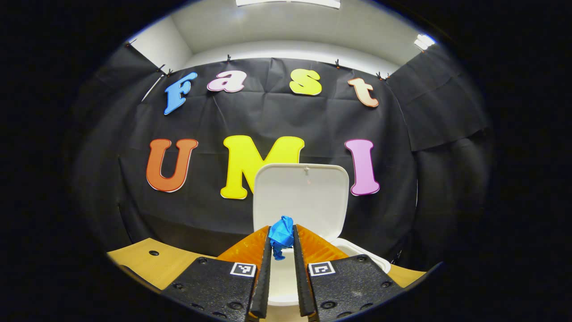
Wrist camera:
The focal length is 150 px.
what's the real distance pixel (176, 234) to the crumpled blue paper at (281, 235)
In inches, please.
22.7 in

Which has the lower depth value, the crumpled blue paper at (281, 235) or pixel (316, 257)?
pixel (316, 257)

From the camera, how far is pixel (360, 91)? In inches, please.
25.1 in

Is pixel (176, 234) less than 30 in from the camera? Return a boolean.
true

